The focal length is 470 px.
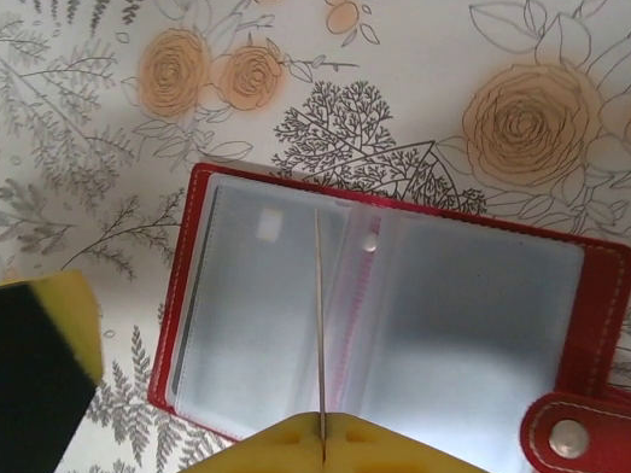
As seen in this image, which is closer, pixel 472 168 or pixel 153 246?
pixel 472 168

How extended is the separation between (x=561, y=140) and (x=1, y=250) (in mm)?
268

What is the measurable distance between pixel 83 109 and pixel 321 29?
126 millimetres

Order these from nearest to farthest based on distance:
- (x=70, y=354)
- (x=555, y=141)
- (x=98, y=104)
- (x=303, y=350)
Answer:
(x=70, y=354)
(x=555, y=141)
(x=303, y=350)
(x=98, y=104)

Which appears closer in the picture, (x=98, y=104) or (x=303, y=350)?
(x=303, y=350)

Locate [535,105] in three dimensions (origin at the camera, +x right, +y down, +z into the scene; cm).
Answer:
(6.9, -4.1, 14.9)

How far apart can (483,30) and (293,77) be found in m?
0.070

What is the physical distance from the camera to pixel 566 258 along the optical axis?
0.466 ft

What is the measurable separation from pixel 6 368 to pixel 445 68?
0.509 feet

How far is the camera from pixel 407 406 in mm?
159

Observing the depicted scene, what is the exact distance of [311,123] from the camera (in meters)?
0.180

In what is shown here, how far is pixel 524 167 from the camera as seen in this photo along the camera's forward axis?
149 mm

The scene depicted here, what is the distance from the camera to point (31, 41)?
249 mm

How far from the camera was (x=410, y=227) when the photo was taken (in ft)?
0.532

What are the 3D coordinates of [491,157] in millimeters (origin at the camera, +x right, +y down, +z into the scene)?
(57, -25, 153)

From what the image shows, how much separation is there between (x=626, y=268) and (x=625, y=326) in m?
0.017

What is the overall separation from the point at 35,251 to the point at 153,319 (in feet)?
0.277

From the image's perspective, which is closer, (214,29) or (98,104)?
(214,29)

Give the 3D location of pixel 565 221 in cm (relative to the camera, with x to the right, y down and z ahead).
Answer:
(7.6, -0.5, 14.3)

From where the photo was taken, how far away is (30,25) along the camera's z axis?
250mm

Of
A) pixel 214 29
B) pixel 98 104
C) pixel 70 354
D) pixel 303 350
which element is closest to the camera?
pixel 70 354

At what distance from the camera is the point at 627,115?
13.8 centimetres

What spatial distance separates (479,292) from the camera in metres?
0.152
